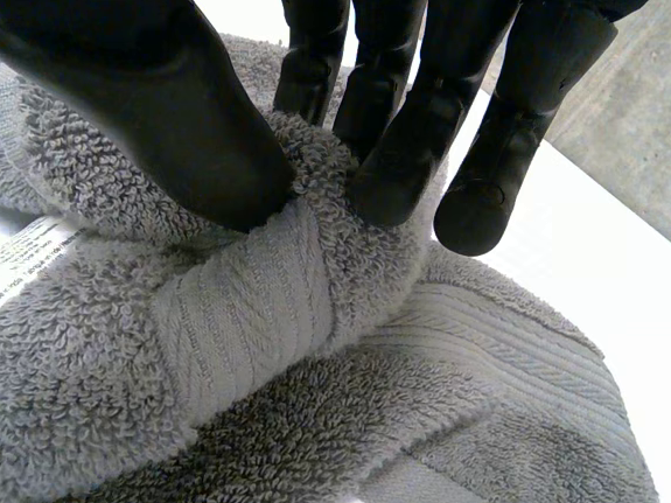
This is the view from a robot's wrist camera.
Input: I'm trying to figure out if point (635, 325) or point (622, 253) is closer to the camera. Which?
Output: point (635, 325)
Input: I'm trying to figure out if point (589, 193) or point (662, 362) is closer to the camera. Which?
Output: point (662, 362)
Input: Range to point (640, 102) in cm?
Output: 57.8 centimetres
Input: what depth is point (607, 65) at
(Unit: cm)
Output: 59.8 centimetres
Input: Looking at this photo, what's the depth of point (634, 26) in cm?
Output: 57.2 centimetres
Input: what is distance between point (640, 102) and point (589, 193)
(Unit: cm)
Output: 12.7 centimetres
